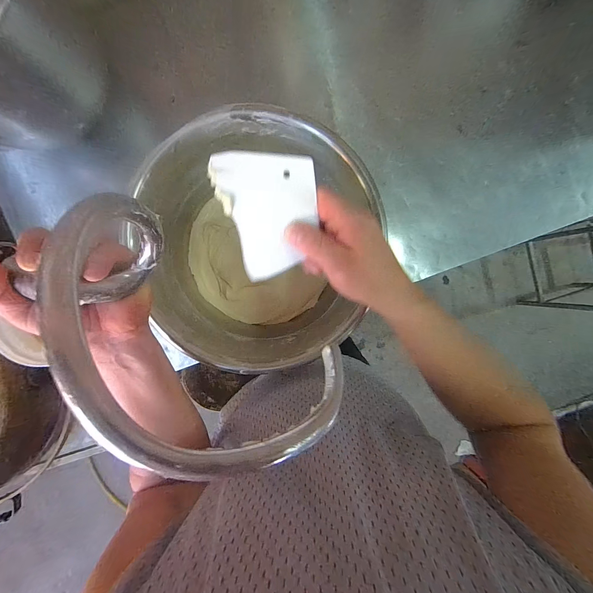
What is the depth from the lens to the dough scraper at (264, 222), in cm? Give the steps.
Edge pixels: (256, 152), (256, 282)
Real size across the line of sight: about 11.5 cm
Size in the image = 282 - 152 = 130 px
Focal length: about 290 px
Depth = focal length * real size / size in the image = 290 * 11.5 / 130 = 25.7 cm
